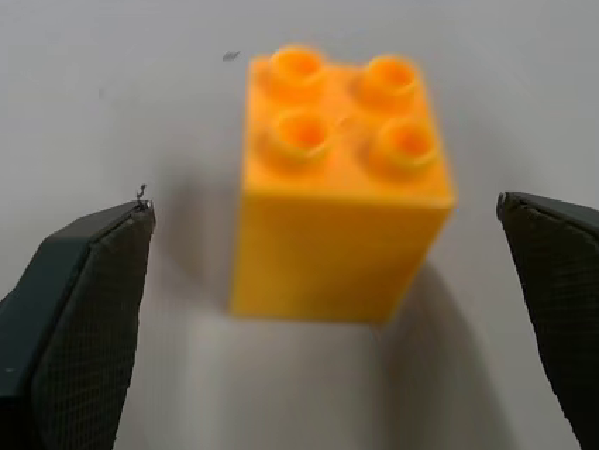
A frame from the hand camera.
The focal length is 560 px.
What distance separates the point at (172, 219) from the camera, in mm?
128

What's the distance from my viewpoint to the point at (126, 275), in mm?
87

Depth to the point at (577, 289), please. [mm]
79

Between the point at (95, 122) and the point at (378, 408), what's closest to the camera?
point at (378, 408)

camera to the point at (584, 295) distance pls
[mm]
77

